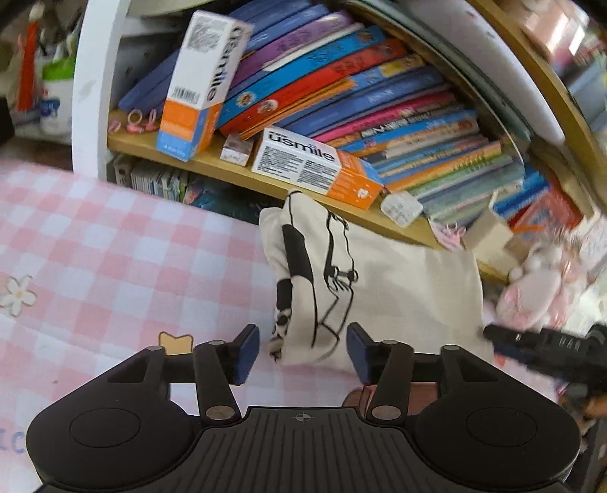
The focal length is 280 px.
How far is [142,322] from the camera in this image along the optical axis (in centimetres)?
17.4

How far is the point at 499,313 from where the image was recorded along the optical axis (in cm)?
38.8

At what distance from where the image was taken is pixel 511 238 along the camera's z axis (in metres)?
0.420

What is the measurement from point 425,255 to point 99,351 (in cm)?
33.1

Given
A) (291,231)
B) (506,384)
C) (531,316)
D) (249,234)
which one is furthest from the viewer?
(531,316)

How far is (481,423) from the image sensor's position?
4.8 cm

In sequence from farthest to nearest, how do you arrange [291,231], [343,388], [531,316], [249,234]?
[531,316] > [249,234] > [291,231] > [343,388]

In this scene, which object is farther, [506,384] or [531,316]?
[531,316]

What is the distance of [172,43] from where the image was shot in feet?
0.808

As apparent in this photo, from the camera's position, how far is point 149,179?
0.305 meters

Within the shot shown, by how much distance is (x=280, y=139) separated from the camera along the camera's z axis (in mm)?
271

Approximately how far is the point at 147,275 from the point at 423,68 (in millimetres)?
356

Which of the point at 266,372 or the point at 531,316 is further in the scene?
the point at 531,316

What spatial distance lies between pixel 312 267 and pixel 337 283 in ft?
0.082

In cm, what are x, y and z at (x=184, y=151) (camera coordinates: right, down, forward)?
(-11.6, -10.6, 24.2)

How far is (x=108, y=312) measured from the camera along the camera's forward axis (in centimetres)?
16.5

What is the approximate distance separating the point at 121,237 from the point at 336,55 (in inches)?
11.08

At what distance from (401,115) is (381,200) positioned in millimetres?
120

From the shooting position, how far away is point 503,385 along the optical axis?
0.198 ft

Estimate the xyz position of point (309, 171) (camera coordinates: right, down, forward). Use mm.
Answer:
(5, -95, 288)

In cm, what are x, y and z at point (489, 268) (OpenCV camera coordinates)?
(31.0, 1.2, 40.1)

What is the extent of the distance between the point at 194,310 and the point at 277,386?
83 mm

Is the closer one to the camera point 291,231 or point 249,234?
point 291,231
